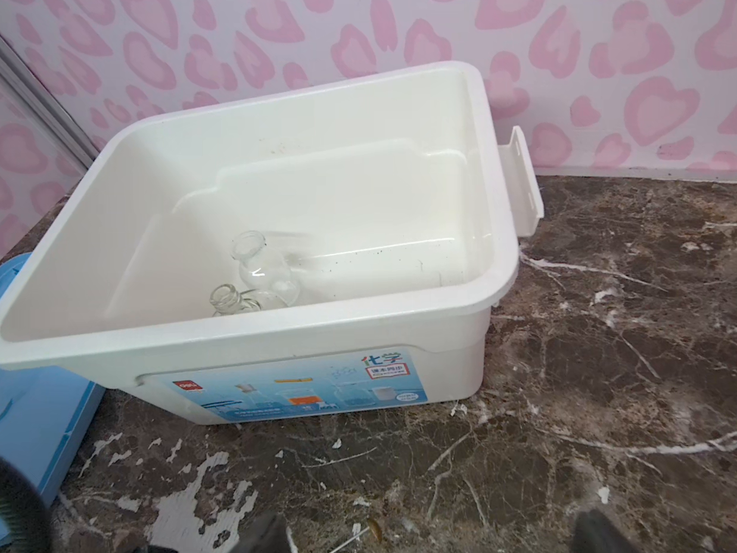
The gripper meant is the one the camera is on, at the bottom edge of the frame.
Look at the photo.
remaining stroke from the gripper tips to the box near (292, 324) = 12.0 cm
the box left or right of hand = Left
